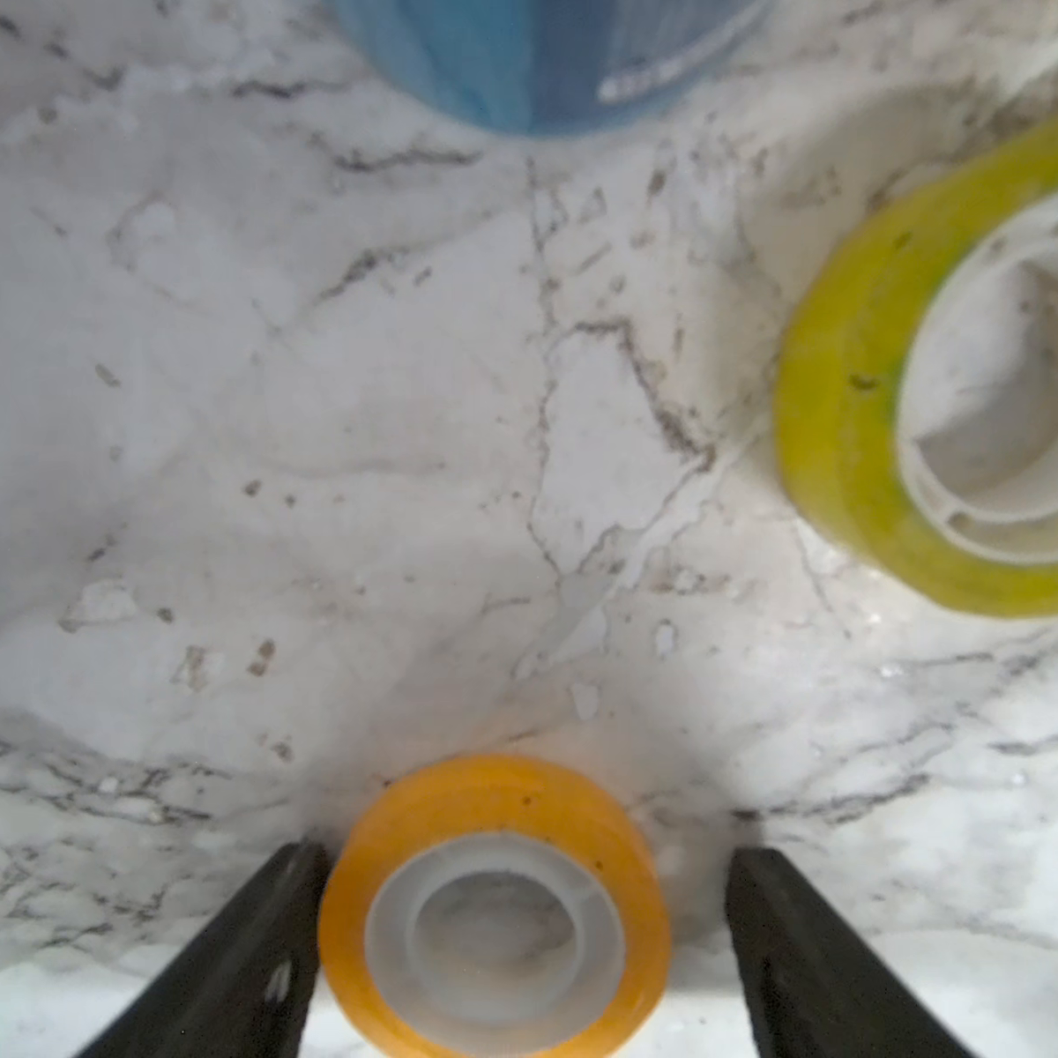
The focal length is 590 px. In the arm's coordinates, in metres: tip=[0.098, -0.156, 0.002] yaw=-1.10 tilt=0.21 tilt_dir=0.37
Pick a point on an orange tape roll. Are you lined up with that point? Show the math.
Orange tape roll: pixel (503, 828)
Going straight down, the gripper lands at: (527, 876)
Offset right in the image ≈ -0.003 m
Offset up in the image ≈ 0.017 m
Image right, in the arm's axes = (cos(yaw), sin(yaw)) = (cos(-1.10), sin(-1.10)) = (0.454, -0.891)
Image up, in the arm's axes = (-sin(yaw), cos(yaw)) = (0.891, 0.454)
Move = offset right × image right + offset up × image up = -0.003 × (0.454, -0.891) + 0.017 × (0.891, 0.454) = (0.014, 0.010) m
New position = tip + move = (0.098, -0.156) + (0.014, 0.010) = (0.112, -0.146) m
Distance to move = √(0.014² + 0.010²) = 0.017 m
Lined up (within 0.02 m)? 0.017 < 0.02, so yes
